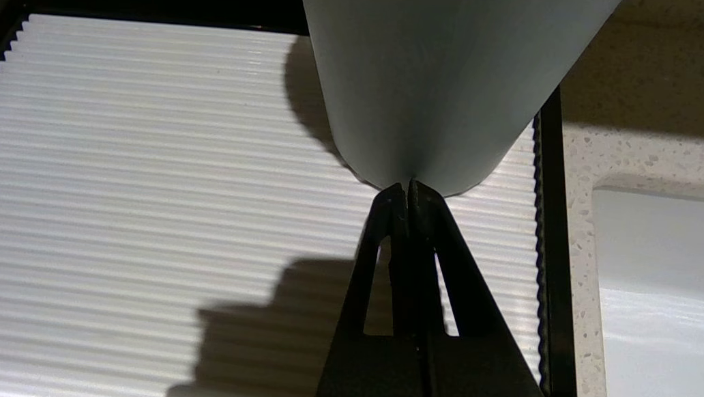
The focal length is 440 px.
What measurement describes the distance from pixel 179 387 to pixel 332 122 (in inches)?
3.24

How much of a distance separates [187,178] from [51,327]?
2.19 inches

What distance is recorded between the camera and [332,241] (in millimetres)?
132

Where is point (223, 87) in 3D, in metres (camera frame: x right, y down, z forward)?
(-0.045, -0.039, 0.160)

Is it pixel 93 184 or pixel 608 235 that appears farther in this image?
pixel 608 235

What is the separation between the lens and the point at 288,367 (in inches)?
4.59

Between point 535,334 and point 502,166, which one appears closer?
point 535,334

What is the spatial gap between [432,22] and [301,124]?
0.078m

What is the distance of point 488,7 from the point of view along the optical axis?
0.077m

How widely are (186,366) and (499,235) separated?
96mm

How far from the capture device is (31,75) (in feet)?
0.542

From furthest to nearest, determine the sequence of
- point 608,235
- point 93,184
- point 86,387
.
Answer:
1. point 608,235
2. point 93,184
3. point 86,387

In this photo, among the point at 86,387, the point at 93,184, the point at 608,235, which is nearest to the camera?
the point at 86,387

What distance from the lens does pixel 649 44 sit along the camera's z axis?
0.248 meters

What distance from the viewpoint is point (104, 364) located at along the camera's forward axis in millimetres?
117

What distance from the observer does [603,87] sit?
9.45 inches

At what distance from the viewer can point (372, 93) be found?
0.103m

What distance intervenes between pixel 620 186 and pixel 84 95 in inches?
9.58

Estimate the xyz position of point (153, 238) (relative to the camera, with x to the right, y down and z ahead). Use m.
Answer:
(-0.059, 0.012, 0.134)

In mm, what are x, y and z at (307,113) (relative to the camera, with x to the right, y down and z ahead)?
(-15, -29, 154)

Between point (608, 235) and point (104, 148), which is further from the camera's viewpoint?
point (608, 235)

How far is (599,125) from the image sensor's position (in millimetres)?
232

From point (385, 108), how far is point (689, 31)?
248 mm
